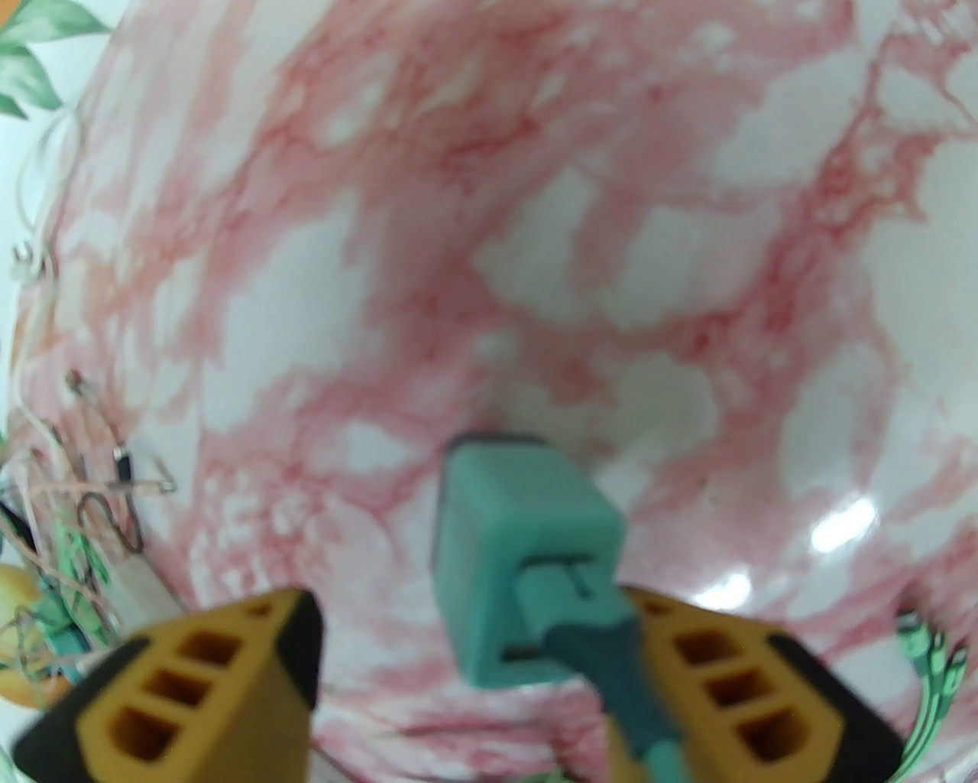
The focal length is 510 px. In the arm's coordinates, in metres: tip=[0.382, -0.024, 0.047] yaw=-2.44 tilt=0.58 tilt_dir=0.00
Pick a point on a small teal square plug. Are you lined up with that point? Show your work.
Small teal square plug: at (519, 535)
Spot straight below the gripper: (473, 621)
Offset right in the image ≈ 0.009 m
Offset up in the image ≈ 0.021 m
Image right, in the arm's axes = (cos(yaw), sin(yaw)) = (cos(-2.44), sin(-2.44)) = (-0.764, -0.645)
Image up, in the arm's axes = (-sin(yaw), cos(yaw)) = (0.645, -0.764)
Move = offset right × image right + offset up × image up = 0.009 × (-0.764, -0.645) + 0.021 × (0.645, -0.764) = (0.007, -0.022) m
Target = tip + move = (0.382, -0.024) + (0.007, -0.022) = (0.389, -0.046) m
Length of the move = √(0.007² + (-0.022)²) = 0.023 m
Lined up (within 0.02 m)? 0.023 ≥ 0.02, so no
